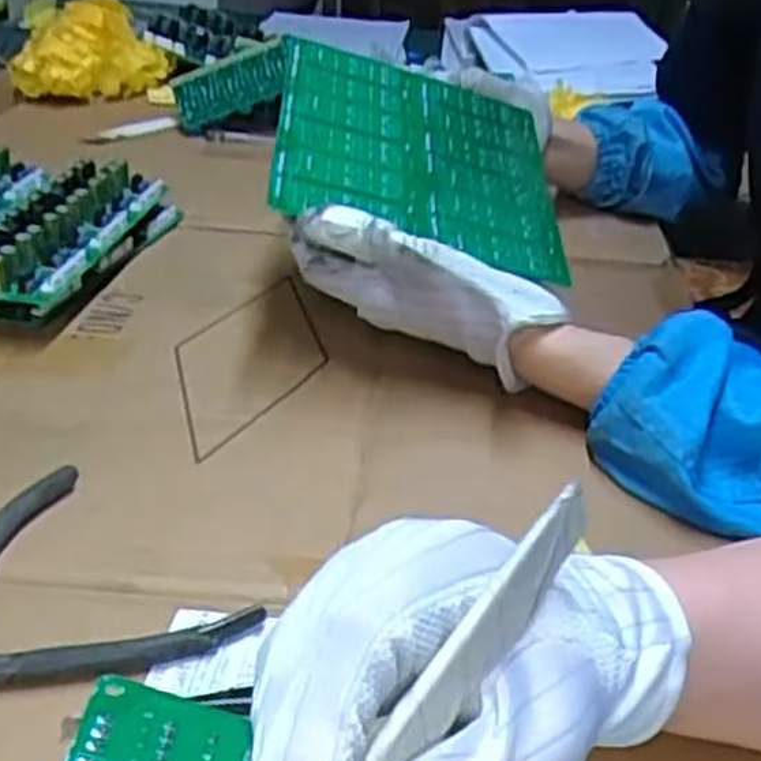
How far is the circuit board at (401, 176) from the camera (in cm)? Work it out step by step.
Edge pixels: (277, 127), (554, 199)
Actual size ≈ 17.8 cm
Size in the image = √((554 - 277)² + (199 - 127)²) = 286 px
Focal length ≈ 980 px
Depth = focal length × actual size / size in the image = 980 × 17.8 / 286 = 61.0 cm
